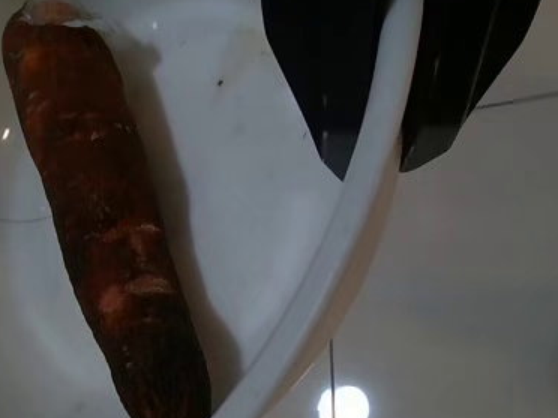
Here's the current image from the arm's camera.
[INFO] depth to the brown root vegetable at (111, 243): 0.12 m
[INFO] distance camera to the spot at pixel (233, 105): 0.14 m
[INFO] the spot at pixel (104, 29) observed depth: 0.16 m
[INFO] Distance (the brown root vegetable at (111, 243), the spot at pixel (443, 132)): 0.07 m
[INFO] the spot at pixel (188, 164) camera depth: 0.14 m
